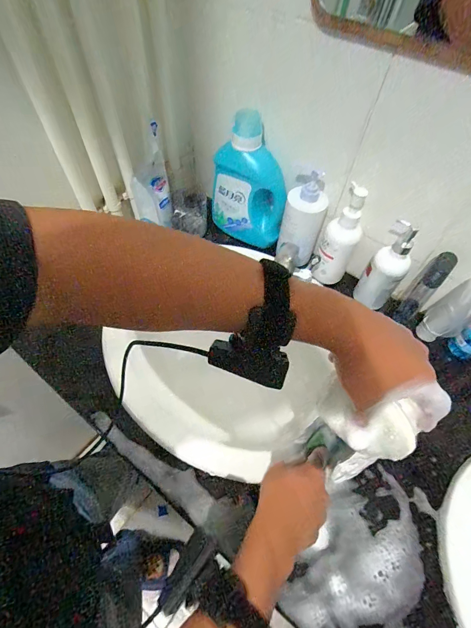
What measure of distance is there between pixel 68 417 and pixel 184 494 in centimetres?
49.5

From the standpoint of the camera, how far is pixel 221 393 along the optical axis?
68.9 cm

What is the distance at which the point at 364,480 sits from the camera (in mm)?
508

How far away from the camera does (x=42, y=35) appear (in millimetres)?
359

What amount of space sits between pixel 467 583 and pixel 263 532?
35.1cm

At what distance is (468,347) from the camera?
1.999 ft

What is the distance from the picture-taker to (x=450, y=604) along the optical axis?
0.427 meters

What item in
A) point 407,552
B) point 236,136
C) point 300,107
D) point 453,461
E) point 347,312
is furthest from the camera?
point 300,107

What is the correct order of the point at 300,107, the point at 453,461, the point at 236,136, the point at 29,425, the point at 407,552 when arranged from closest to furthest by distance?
the point at 407,552, the point at 453,461, the point at 236,136, the point at 300,107, the point at 29,425

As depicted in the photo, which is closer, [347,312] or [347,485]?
[347,312]

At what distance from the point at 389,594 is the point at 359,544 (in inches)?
2.47

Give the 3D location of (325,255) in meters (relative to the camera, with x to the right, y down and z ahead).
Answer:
(0.178, -0.117, 0.635)

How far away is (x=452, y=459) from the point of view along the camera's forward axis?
0.534 metres

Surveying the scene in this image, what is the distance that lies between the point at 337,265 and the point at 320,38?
15.20 inches

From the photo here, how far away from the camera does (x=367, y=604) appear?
428 millimetres

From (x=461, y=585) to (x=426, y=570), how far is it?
43 millimetres

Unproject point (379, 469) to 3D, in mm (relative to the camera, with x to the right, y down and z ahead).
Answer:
(233, 253, 518)

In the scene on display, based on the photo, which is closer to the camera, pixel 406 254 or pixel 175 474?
pixel 175 474

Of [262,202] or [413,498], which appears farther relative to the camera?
[262,202]

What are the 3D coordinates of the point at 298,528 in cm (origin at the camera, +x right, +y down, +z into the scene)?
(6.7, 22.6, 33.7)

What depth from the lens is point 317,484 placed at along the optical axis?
0.368 metres

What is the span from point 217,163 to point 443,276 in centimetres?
46.6

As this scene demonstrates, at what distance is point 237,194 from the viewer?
2.195 feet
